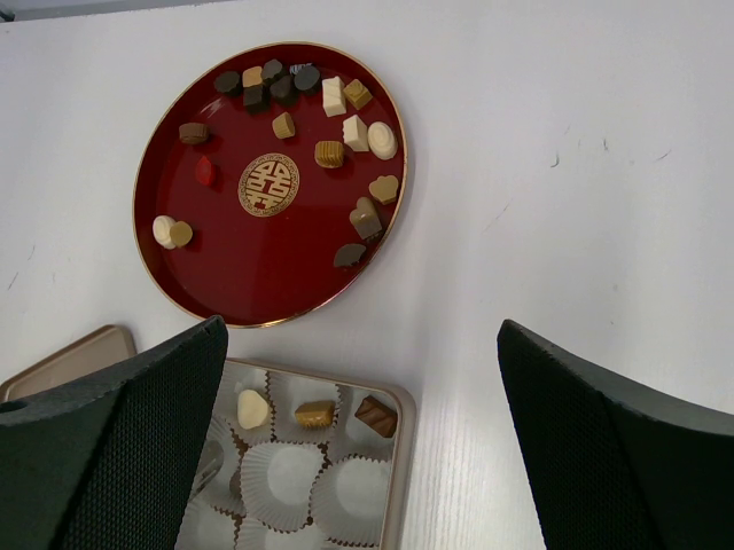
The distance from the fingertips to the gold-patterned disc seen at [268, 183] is 34.9 centimetres.
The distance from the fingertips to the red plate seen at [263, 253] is 31.8 centimetres.
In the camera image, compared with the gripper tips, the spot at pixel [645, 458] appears lower.
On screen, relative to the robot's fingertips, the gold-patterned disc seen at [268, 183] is higher.
